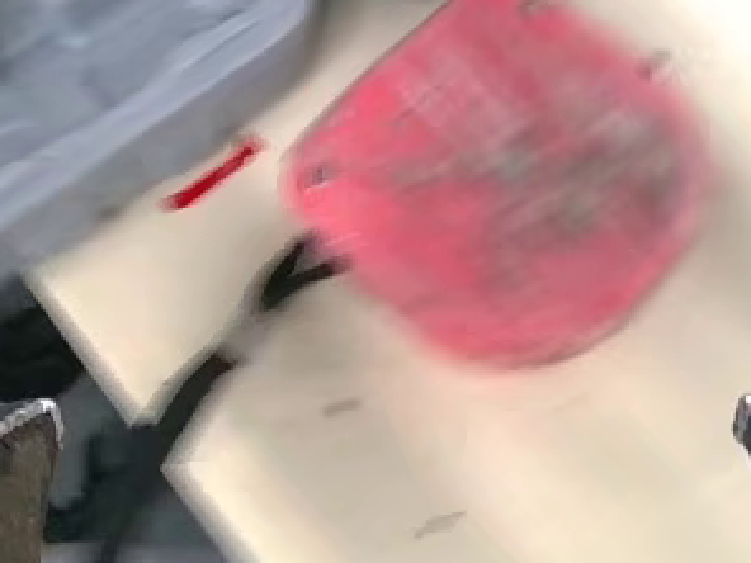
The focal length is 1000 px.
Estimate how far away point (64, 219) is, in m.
0.16
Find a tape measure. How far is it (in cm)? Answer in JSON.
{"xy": [506, 183], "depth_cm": 15.5}
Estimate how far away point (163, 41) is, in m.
0.18
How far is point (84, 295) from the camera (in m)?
0.17
